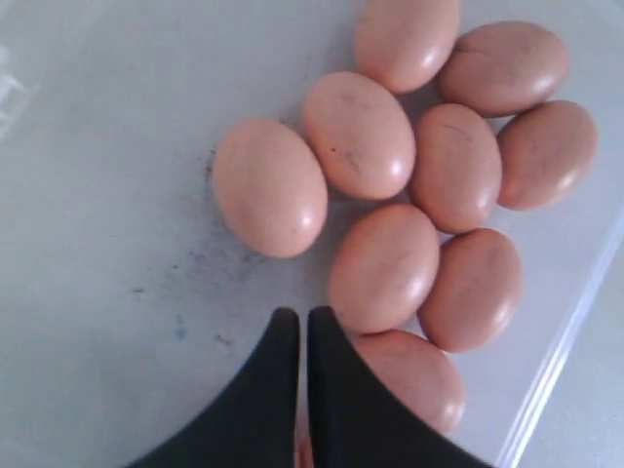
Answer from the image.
(1) which is deeper the spot at pixel (591,222) or the box floor at pixel (97,244)
Solution: The spot at pixel (591,222)
(2) Compute the depth of the spot at pixel (524,255) in camera coordinates.
Solution: 0.26 m
(3) Hey, which is nearer the camera, the spot at pixel (317,347) or the spot at pixel (123,366)?
Solution: The spot at pixel (317,347)
(4) camera to the spot at pixel (617,105) distance pls
Solution: 0.28 m
(5) Do you think the spot at pixel (612,305) or the spot at pixel (103,216) is closer to the camera?
Solution: The spot at pixel (103,216)
(6) Give me the direct distance from the box floor at pixel (97,244) to the spot at pixel (123,366).
Solution: 0.05 m
